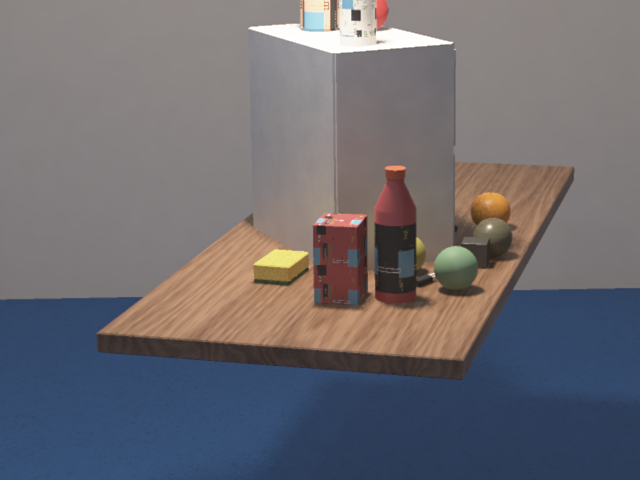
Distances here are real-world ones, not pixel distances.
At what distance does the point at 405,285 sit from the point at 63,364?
89.54 inches

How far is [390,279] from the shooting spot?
2.42m

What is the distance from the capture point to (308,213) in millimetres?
2649

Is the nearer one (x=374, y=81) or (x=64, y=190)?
(x=374, y=81)

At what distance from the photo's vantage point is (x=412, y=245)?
241.2 cm

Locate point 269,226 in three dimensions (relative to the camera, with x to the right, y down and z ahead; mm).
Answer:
(-86, -23, 2809)

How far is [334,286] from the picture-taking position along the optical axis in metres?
2.42

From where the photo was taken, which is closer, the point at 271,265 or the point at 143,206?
the point at 271,265

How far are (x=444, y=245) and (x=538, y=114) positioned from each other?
2.44m

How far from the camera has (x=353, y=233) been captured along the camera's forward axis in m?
2.39

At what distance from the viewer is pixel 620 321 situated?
15.811 ft

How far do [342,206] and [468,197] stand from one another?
574 mm

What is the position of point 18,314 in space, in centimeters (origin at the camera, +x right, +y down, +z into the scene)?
(-91.4, 22.6, 497.4)

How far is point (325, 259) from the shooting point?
94.88 inches

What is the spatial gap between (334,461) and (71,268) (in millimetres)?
1583

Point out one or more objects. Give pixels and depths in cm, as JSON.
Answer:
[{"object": "block", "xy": [478, 249], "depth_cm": 259.1}, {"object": "box", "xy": [340, 258], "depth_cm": 240.4}]

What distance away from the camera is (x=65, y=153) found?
5017mm

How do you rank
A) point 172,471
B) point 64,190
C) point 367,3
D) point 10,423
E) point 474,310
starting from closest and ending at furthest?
point 474,310 < point 367,3 < point 172,471 < point 10,423 < point 64,190
